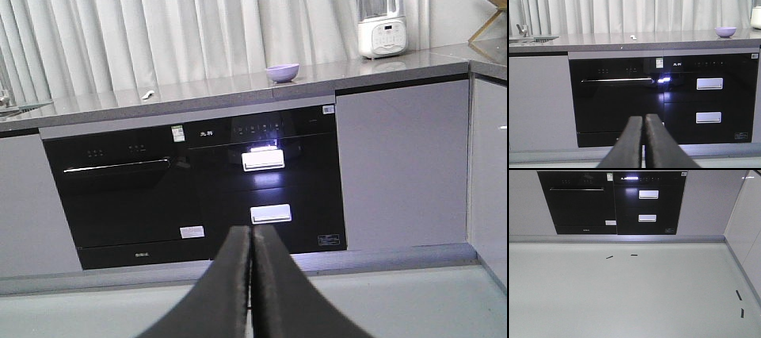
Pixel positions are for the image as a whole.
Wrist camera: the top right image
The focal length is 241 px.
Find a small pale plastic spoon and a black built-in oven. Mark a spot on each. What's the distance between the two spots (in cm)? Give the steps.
Small pale plastic spoon: pixel (633, 37), depth ≈ 164.9 cm
Black built-in oven: pixel (613, 100), depth ≈ 154.9 cm
Gap across the image ≈ 44.0 cm
Depth gap = 164.9 - 154.9 = 10.0 cm
Distance = sqrt(gap across the image^2 + depth gap^2) = sqrt(44.0^2 + 10.0^2) = 45.1 cm
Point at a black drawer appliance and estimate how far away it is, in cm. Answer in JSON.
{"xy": [709, 95], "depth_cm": 155.1}
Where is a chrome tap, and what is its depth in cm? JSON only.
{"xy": [524, 28], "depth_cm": 189.7}
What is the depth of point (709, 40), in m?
1.471
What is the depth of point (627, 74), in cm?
150.7
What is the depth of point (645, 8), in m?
1.988
